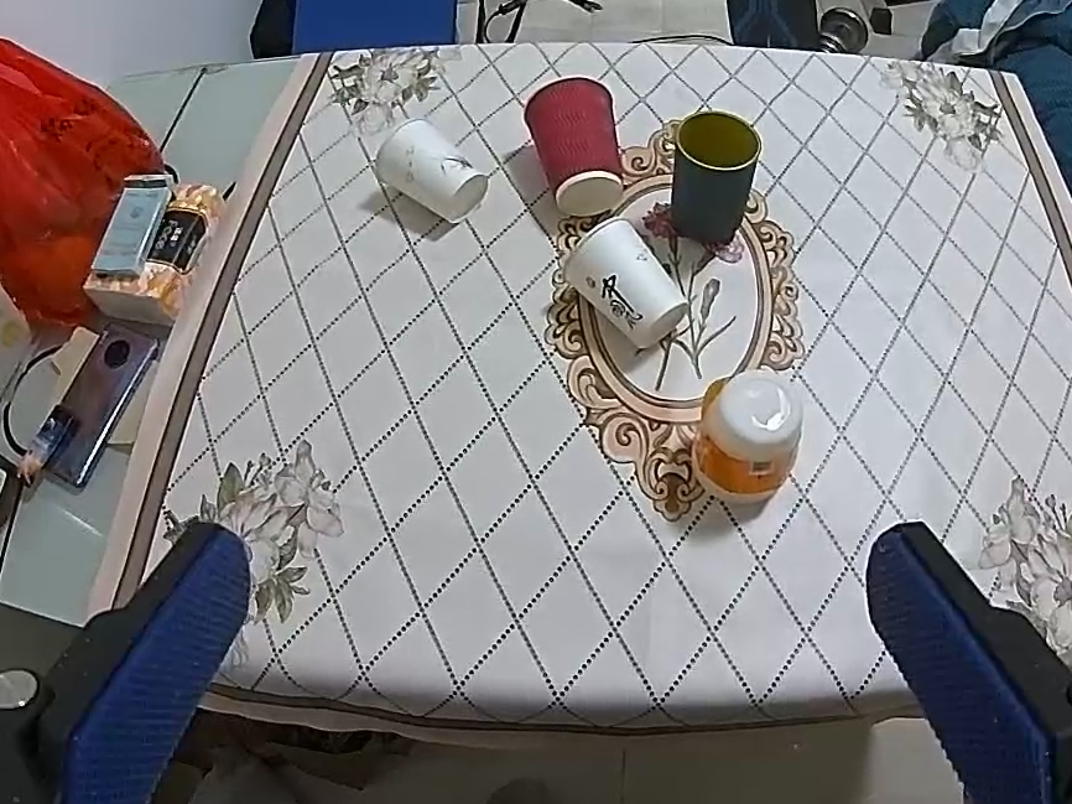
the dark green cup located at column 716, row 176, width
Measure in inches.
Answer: 2.7 in
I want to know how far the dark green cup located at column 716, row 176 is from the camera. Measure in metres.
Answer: 0.606 m
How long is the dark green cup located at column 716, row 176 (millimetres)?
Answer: 119 mm
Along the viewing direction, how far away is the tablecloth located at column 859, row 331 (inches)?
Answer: 24.7 in
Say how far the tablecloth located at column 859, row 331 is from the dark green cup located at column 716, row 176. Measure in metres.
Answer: 0.187 m
